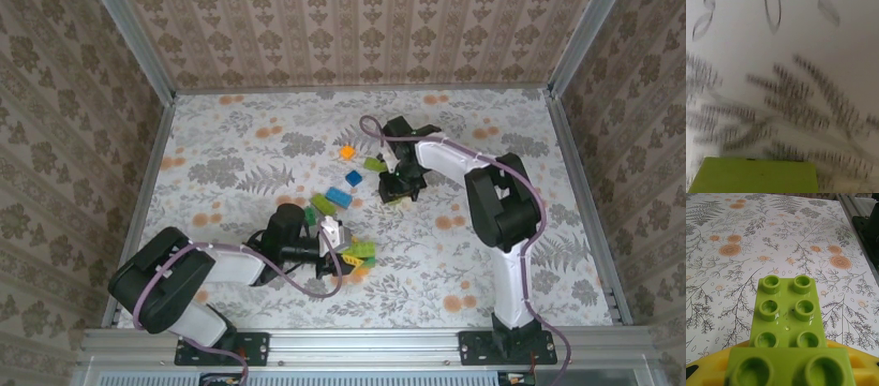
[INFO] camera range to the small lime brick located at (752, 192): 77mm
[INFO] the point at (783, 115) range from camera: 90mm
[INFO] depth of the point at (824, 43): 83mm
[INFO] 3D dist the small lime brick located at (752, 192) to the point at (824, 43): 41mm
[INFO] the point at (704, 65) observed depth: 87mm
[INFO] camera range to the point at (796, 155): 94mm
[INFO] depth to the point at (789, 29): 82mm
